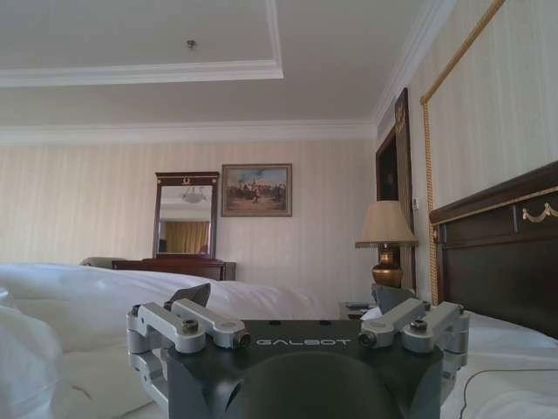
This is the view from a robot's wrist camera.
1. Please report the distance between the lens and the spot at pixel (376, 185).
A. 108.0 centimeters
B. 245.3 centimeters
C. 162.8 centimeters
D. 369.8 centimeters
D
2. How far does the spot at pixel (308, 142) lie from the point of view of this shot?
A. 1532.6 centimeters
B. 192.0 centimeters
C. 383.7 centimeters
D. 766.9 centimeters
C
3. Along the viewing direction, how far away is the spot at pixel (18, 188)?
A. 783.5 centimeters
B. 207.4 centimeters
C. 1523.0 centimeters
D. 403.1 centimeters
D
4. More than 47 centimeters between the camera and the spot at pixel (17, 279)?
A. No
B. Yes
B
